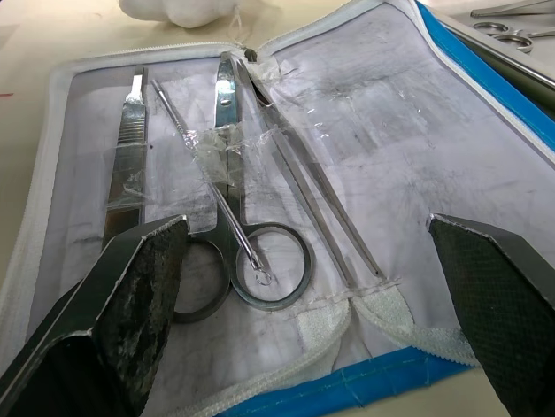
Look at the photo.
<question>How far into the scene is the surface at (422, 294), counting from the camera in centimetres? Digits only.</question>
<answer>9.7</answer>
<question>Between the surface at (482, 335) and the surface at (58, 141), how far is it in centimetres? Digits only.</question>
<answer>13.9</answer>
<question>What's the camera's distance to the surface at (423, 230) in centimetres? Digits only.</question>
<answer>9.6</answer>
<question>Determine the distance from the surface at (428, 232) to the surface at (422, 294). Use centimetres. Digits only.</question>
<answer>1.8</answer>
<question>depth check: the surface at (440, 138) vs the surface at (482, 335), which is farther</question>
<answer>surface at (440, 138)</answer>
